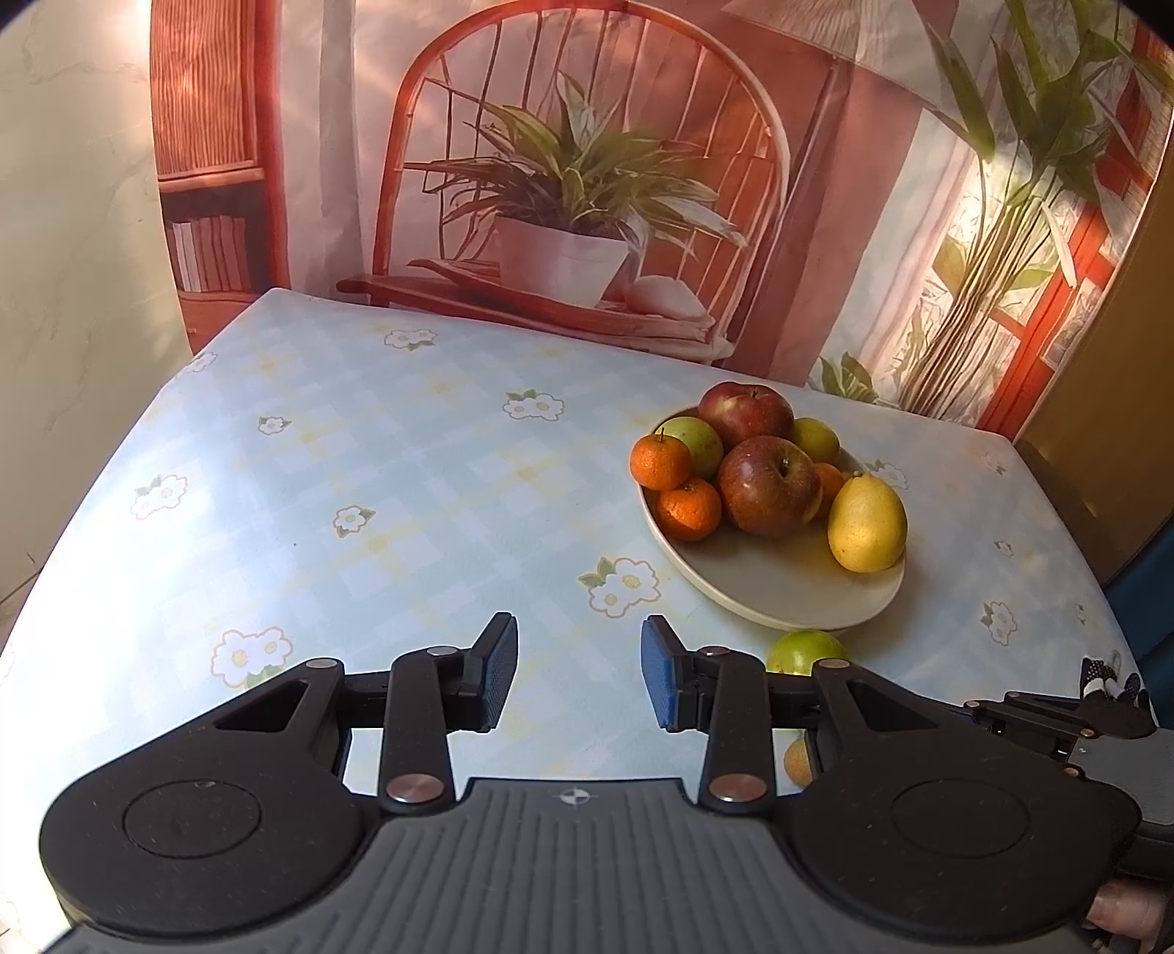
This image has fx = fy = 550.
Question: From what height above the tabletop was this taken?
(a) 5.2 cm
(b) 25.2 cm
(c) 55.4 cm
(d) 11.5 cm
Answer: (b)

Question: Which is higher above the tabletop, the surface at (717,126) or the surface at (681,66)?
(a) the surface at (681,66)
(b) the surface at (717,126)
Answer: (a)

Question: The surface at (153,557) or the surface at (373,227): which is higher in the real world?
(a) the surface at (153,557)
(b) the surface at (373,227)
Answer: (b)

